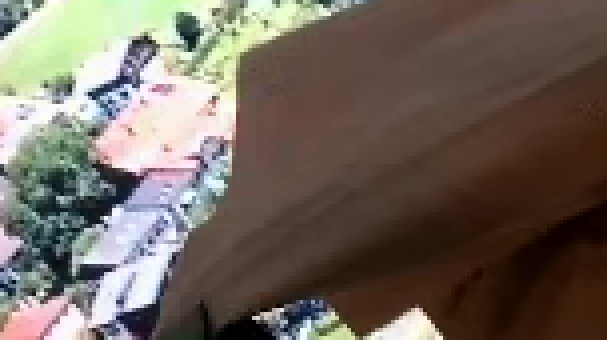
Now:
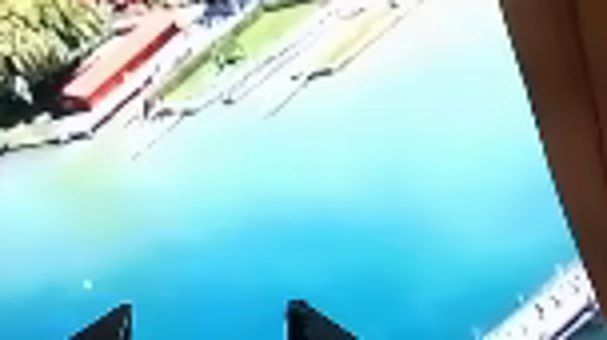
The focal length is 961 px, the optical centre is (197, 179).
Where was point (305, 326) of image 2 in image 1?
on the gripper
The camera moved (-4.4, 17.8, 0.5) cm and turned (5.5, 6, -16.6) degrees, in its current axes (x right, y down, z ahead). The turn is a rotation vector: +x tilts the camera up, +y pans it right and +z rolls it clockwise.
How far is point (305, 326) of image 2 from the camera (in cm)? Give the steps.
Match in image 1: it moves with the camera, so can't triangulate
Depth ≈ 15.5 cm
